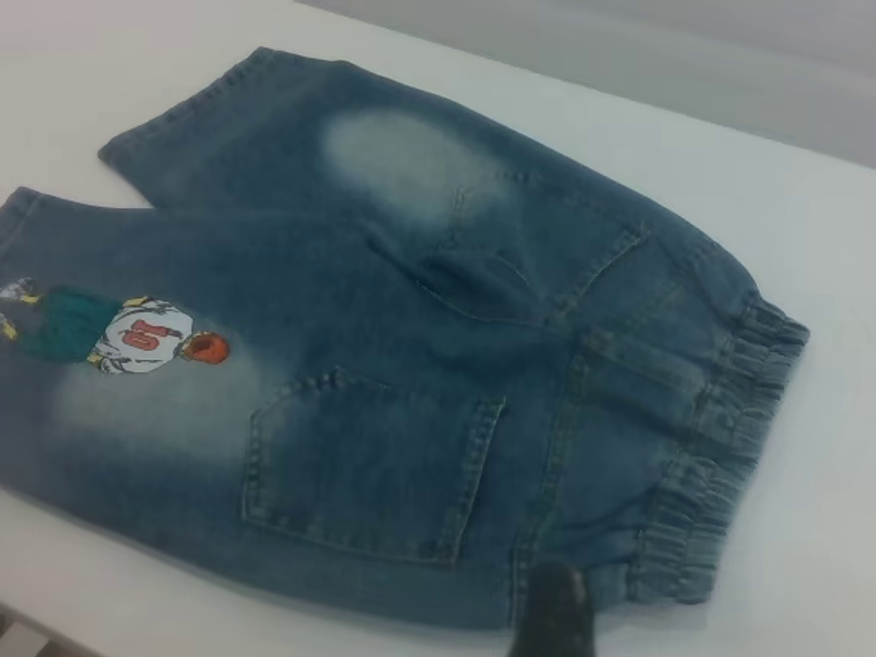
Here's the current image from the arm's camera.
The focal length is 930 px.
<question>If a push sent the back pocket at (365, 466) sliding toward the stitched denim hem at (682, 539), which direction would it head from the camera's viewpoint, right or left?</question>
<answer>Right.</answer>
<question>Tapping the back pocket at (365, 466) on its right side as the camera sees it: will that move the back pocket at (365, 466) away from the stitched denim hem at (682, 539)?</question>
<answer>Yes.</answer>
